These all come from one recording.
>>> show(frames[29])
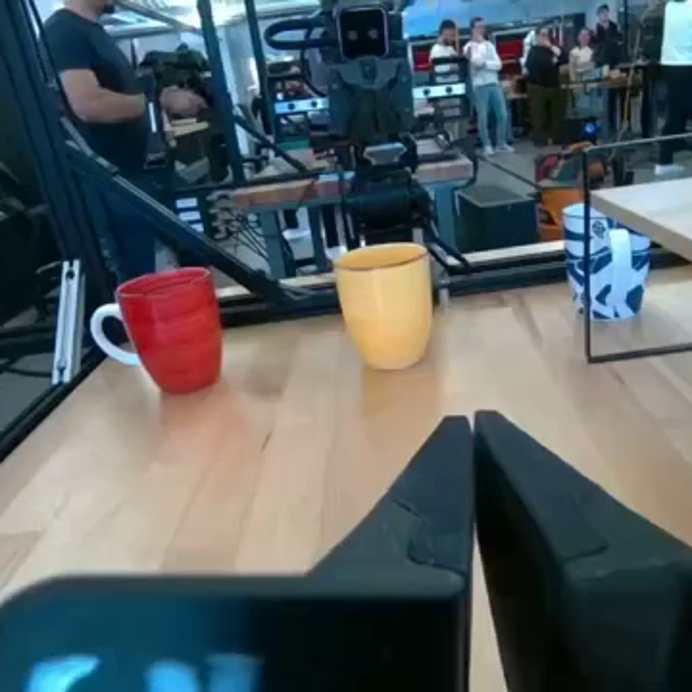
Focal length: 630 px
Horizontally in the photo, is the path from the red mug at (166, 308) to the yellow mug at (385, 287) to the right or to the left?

right

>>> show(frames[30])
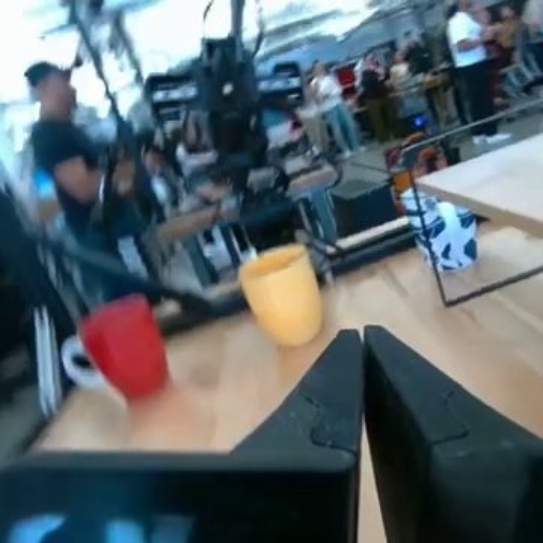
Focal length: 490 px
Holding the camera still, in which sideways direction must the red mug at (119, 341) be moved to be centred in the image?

right

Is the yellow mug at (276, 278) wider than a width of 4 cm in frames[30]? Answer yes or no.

Yes

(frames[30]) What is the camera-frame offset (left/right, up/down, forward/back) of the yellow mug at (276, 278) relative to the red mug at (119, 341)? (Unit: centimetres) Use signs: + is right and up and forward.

(+18.2, +7.3, -1.4)

